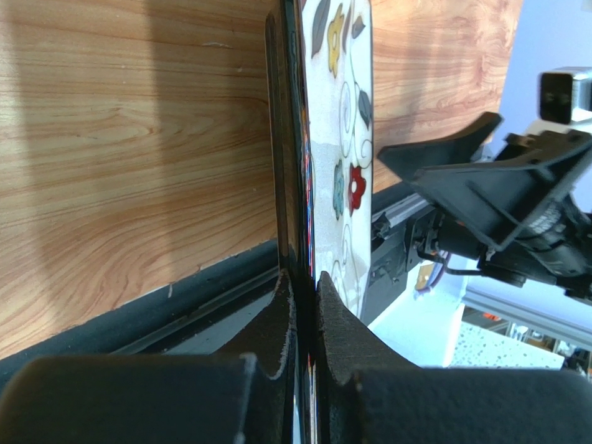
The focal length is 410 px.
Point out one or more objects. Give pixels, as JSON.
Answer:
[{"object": "plate", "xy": [337, 137]}]

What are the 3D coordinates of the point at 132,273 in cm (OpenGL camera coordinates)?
(-7.8, -2.5, -19.5)

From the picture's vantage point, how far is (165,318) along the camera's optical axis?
223 millimetres

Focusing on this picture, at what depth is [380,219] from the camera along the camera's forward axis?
1.352ft

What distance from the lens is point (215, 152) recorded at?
21.5 centimetres

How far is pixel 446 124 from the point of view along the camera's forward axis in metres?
0.486

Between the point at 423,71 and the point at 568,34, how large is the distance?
16.04 inches

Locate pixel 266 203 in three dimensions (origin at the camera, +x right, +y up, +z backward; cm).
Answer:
(-1.9, 1.1, -26.0)

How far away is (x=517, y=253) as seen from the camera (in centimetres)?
43.2

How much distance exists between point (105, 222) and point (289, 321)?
0.118m

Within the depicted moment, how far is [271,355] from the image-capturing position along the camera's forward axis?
0.240ft

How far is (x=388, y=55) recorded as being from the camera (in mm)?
331

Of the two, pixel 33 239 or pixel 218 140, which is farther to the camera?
pixel 218 140

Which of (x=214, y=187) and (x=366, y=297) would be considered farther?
(x=366, y=297)

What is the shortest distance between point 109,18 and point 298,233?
114mm

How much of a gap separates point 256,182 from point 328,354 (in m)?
0.182

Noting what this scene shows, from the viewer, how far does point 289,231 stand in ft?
0.399

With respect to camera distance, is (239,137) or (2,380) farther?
(239,137)
